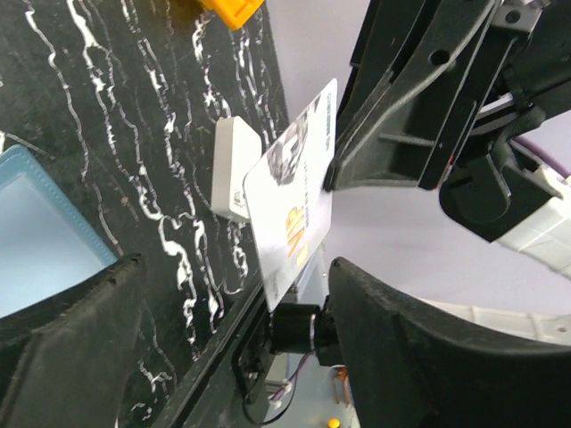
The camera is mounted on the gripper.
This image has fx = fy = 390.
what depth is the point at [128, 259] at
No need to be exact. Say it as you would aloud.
thirteen centimetres
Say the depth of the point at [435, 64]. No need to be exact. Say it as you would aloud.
nineteen centimetres
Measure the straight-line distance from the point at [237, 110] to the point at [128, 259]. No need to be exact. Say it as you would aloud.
thirty-six centimetres
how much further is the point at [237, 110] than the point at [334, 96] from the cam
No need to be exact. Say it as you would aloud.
thirty-two centimetres
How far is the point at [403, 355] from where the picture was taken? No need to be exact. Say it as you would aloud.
eight centimetres
